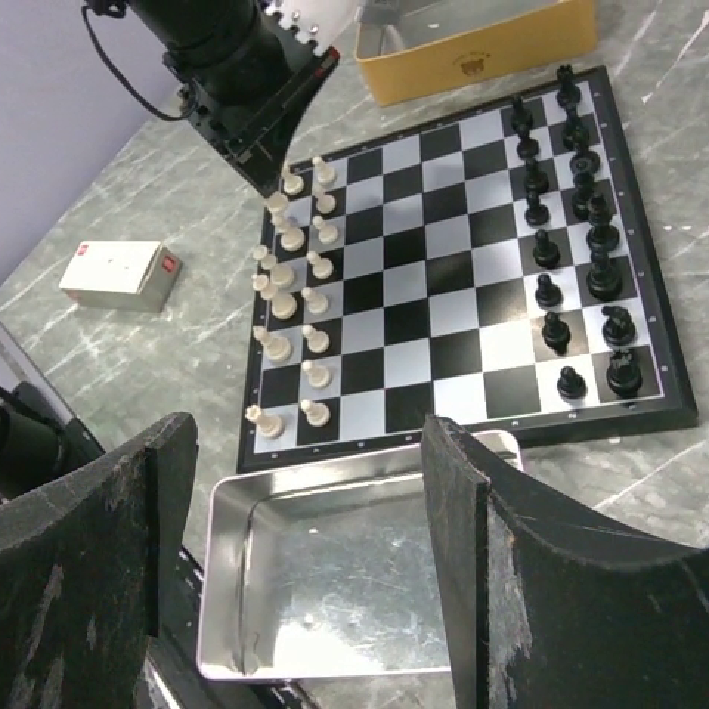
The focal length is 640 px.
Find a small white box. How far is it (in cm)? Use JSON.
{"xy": [123, 272], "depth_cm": 56.9}
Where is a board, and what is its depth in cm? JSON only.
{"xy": [432, 321], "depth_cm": 42.8}
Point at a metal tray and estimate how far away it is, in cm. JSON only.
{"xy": [322, 609], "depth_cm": 38.2}
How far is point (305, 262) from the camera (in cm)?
50.2
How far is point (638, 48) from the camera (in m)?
0.481
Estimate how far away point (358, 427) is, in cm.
41.4
